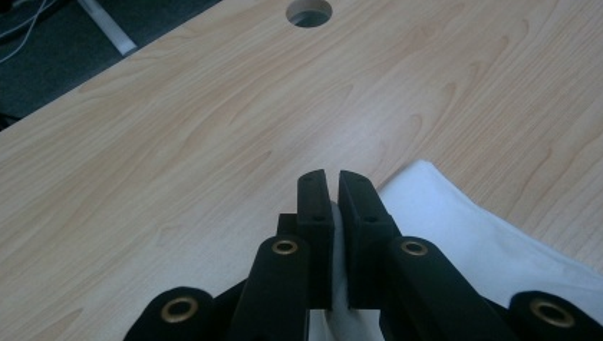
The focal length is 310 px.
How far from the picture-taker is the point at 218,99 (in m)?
0.288

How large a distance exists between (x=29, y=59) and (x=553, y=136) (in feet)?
5.984

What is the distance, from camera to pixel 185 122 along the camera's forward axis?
0.279m

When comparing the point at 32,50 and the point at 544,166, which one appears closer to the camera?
the point at 544,166

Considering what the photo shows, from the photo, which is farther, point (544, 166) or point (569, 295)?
point (544, 166)

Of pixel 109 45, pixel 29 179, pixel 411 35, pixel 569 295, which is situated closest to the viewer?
pixel 569 295

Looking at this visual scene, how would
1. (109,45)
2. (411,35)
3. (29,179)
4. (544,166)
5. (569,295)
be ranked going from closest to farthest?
(569,295) → (544,166) → (29,179) → (411,35) → (109,45)

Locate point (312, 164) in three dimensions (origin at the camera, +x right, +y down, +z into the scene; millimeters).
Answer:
(9, -5, 254)

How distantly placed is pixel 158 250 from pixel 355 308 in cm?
19.5

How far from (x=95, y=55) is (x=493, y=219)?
1.594 meters

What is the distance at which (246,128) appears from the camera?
273mm

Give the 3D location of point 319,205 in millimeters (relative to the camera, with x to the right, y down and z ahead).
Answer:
(5, 10, 85)

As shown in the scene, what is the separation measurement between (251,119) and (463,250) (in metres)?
0.195

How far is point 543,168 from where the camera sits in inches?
9.48

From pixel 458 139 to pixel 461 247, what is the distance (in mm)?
90

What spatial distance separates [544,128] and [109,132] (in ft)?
1.229

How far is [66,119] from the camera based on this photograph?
28.8 cm

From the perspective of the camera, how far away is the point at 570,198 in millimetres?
229

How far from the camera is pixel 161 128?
0.278 meters

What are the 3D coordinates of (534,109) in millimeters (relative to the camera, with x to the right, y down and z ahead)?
(199, -52, 264)

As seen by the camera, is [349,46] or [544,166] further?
[349,46]

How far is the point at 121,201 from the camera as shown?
0.815 ft

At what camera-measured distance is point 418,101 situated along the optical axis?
10.83 inches
